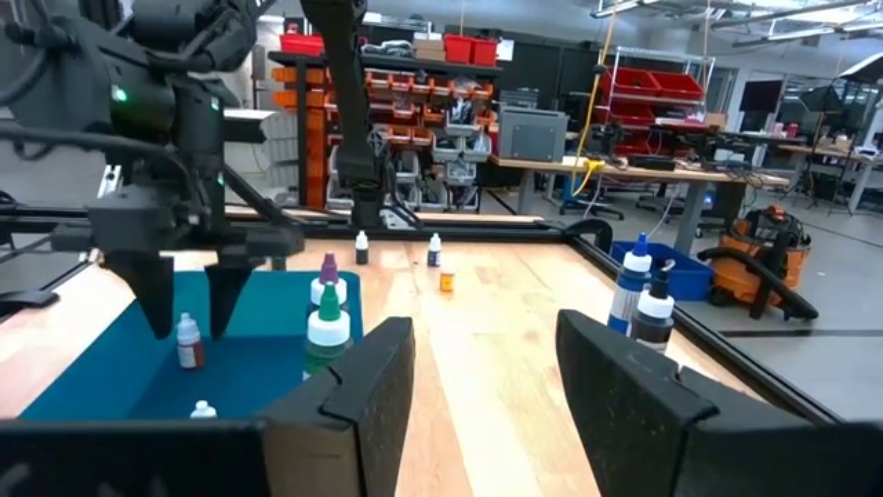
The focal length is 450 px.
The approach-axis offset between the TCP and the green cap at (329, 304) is 16.9cm.
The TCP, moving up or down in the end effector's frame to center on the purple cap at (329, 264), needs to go 7.3cm down.
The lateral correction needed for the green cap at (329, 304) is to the left.
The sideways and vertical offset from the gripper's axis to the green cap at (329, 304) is 8.6cm to the left and 8.2cm down.
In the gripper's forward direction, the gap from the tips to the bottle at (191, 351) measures 23.2cm.
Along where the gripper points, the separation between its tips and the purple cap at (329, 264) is 21.8cm.
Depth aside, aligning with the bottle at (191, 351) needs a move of 22.8cm to the left and 16.0cm down.
